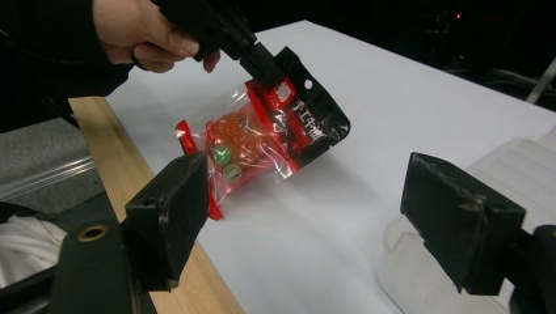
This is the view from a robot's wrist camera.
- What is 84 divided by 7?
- It's 12
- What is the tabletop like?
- It is a smooth white surface with a wood-coloured edge.
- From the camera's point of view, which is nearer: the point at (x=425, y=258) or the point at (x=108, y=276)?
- The point at (x=108, y=276)
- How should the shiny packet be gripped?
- Gently, by its flat edge
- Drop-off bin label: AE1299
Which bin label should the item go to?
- It should go to the bin labelled AE1299.
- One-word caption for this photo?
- Packet
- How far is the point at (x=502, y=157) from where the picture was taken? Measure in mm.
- 249 millimetres
